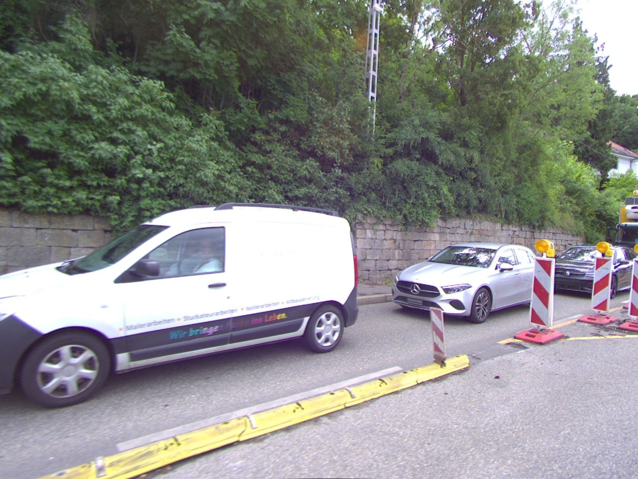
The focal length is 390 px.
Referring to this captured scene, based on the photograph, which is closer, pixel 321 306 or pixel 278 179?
pixel 321 306

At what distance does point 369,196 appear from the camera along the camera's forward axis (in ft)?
37.4

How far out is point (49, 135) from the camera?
6.49 metres

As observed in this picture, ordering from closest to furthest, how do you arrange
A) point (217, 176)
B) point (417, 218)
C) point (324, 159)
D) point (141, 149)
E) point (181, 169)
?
1. point (141, 149)
2. point (181, 169)
3. point (217, 176)
4. point (324, 159)
5. point (417, 218)

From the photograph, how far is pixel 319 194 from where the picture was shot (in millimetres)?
10035

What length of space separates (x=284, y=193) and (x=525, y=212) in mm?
12093

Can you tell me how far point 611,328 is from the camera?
7060 mm

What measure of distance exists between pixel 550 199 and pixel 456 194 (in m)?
8.11

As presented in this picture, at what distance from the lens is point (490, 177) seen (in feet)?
51.3

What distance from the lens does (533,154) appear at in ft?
60.3

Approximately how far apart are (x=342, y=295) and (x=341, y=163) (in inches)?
244

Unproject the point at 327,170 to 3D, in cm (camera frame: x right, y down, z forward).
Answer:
(27, -206, 1226)

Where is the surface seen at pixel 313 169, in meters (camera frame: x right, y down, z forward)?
(-0.14, -1.75, 10.29)

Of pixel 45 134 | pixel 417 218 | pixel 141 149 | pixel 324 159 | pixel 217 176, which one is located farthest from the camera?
pixel 417 218

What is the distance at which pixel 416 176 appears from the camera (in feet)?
39.5

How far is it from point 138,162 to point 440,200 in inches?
373

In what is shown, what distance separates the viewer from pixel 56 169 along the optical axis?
672 centimetres

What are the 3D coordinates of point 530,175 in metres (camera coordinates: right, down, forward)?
(10.03, -2.92, 18.36)

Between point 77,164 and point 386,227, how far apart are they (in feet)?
25.9

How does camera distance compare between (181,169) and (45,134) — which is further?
(181,169)

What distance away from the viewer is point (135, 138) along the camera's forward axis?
6906mm

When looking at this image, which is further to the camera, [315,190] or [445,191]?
[445,191]

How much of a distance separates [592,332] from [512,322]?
1247 mm
